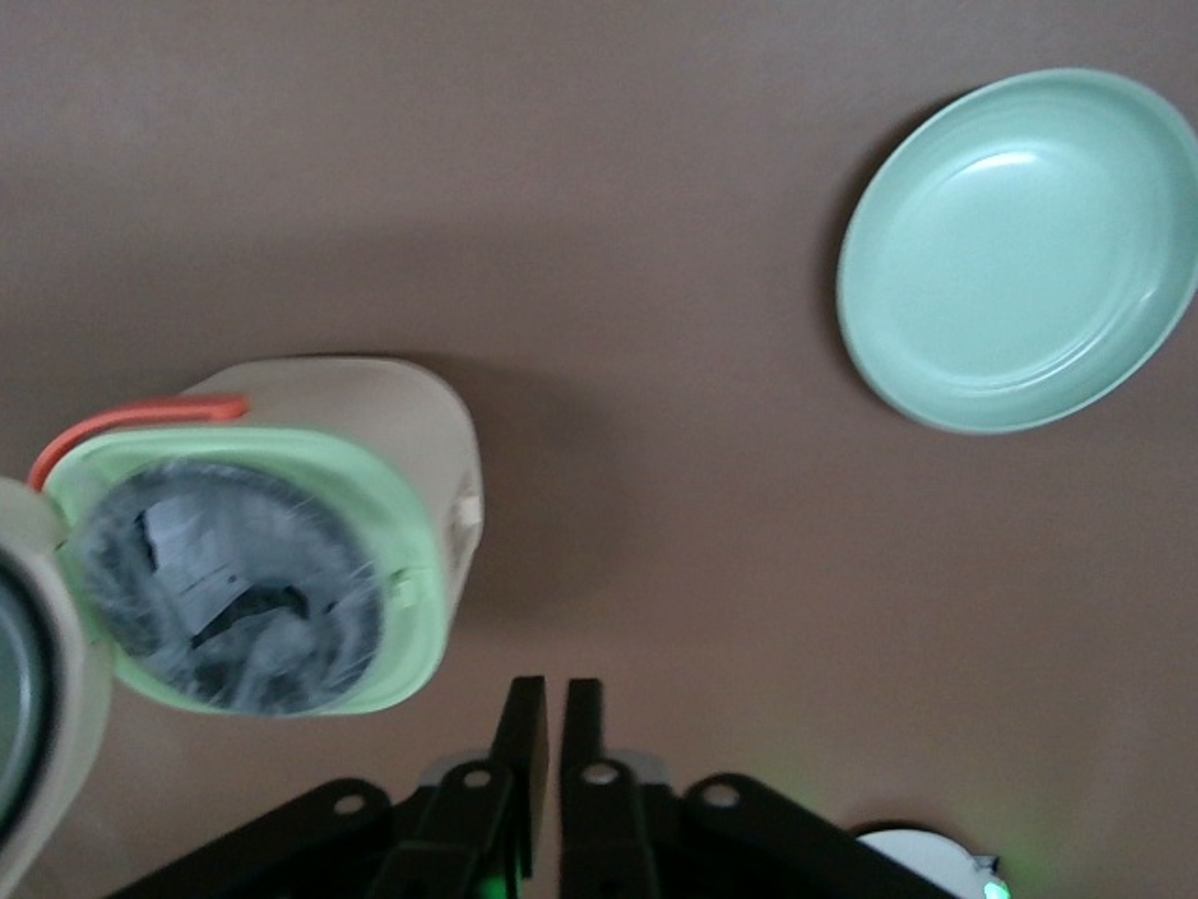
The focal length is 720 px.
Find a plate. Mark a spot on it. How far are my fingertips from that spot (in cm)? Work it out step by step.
Where the fingertips would meet: at (562, 698), depth: about 15.5 cm
Plate: at (1021, 248), depth: about 41.4 cm
Ahead = object depth - fingertip depth = 41.4 - 15.5 = 25.9 cm
Right of the fingertips: about 24.9 cm
Down from the fingertips: about -17.1 cm
Total distance = sqrt(ahead^2 + right^2 + down^2) = sqrt(25.9^2 + 24.9^2 + (-17.1)^2) = 39.8 cm
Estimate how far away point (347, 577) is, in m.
0.329
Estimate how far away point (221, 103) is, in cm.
40.7
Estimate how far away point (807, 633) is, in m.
0.533
